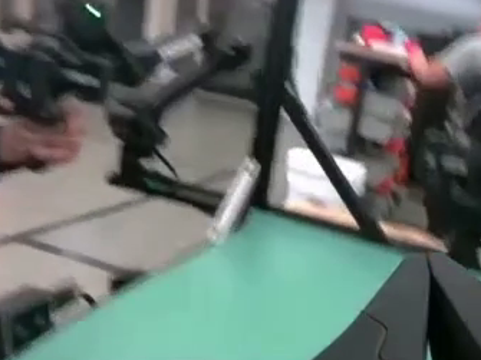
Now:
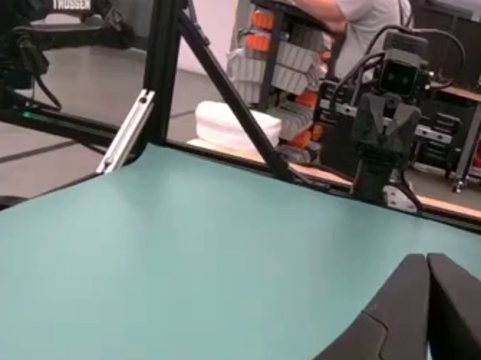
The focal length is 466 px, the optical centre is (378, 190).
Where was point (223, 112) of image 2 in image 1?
[312, 163]
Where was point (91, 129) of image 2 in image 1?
[203, 195]
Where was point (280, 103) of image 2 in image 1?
[366, 150]
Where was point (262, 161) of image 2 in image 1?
[355, 224]
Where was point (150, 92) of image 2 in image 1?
[253, 161]
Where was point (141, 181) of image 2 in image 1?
[245, 249]
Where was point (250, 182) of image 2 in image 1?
[345, 248]
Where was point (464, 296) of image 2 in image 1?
on the gripper
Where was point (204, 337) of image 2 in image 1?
out of view
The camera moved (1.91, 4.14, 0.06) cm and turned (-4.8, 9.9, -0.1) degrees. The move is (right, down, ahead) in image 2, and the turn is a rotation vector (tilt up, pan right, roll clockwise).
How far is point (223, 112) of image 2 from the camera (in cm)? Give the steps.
Same point in image 1: (312, 163)
Lens distortion: small
With the camera's turn undone = (312, 163) rotated by (4.8, -9.9, 0.1) degrees = (226, 121)
Disparity in y = 121 - 112 = 9 px, too small to triangulate
Estimated depth: about 240.3 cm
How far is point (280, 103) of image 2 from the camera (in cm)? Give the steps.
Same point in image 1: (366, 150)
Lens distortion: small
With the camera's turn undone = (366, 150) rotated by (4.8, -9.9, 0.1) degrees = (284, 109)
Disparity in y = 109 - 103 = 6 px, too small to triangulate
Estimated depth: about 297.9 cm
